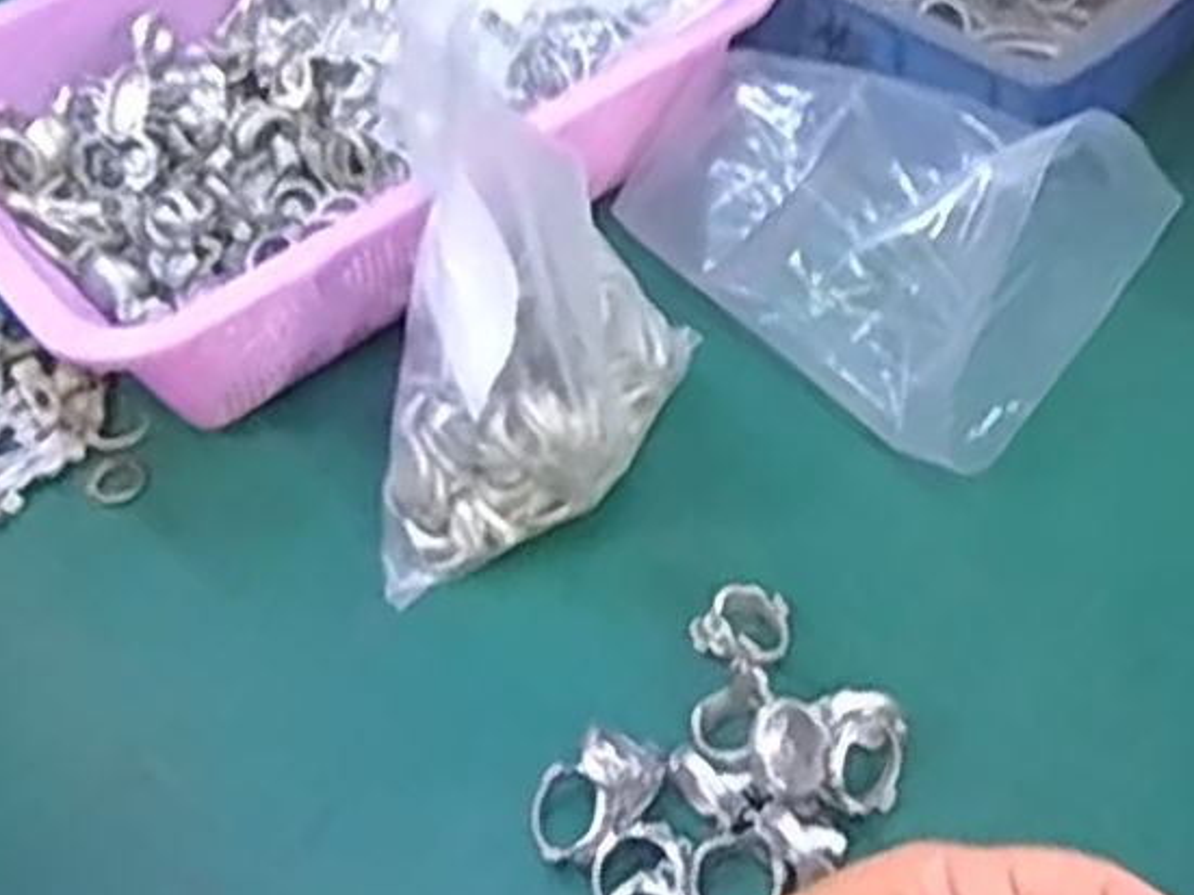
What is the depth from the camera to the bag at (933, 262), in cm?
50.5
